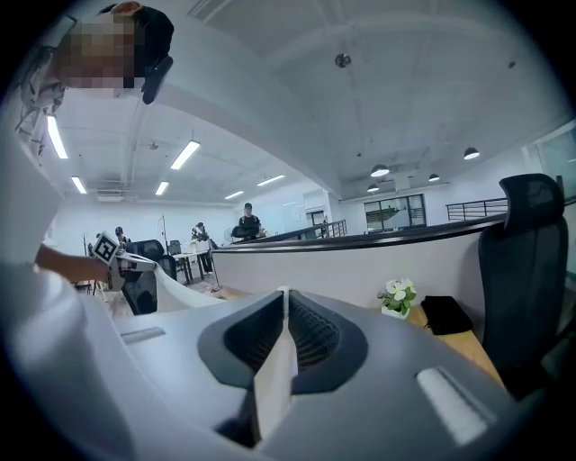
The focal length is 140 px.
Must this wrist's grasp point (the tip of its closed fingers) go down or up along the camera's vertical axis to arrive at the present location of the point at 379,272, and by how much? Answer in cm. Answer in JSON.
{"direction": "down", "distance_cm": 11.1}

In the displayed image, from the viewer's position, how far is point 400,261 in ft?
1.206

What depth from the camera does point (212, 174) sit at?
456.2 cm

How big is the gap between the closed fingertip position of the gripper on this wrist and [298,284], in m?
0.501

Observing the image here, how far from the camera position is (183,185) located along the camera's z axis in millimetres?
4656

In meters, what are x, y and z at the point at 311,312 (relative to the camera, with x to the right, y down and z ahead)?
(0.015, 0.055, 0.075)

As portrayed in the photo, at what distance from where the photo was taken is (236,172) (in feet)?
15.854

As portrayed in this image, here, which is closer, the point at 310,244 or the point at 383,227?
the point at 310,244

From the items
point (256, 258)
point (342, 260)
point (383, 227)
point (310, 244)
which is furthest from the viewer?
point (383, 227)

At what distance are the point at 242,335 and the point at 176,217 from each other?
6.352 m

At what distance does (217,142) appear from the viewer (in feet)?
10.145

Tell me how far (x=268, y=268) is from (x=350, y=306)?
0.593 metres

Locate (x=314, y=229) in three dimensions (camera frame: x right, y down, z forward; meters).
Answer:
(0.523, 0.091, 2.651)

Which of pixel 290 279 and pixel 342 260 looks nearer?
pixel 342 260

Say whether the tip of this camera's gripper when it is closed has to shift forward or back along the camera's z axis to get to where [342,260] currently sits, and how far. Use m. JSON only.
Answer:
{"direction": "forward", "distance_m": 0.358}

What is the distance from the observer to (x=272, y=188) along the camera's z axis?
5749 millimetres

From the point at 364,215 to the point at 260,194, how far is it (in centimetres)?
474.7

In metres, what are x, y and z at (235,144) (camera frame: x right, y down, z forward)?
(-1.468, -2.229, 3.332)

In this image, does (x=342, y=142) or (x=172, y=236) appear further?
(x=172, y=236)

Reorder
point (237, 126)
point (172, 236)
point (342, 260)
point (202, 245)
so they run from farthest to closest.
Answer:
point (172, 236), point (202, 245), point (237, 126), point (342, 260)

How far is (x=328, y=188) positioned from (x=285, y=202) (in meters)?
1.903

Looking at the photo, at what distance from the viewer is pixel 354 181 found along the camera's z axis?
18.317ft

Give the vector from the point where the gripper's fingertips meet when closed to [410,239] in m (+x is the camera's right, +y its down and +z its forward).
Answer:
(0.403, -0.003, 0.243)

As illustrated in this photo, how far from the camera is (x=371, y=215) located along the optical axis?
17.945 feet

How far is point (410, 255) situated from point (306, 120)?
3393 millimetres

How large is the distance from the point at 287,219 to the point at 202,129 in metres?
4.128

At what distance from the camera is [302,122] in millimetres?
2435
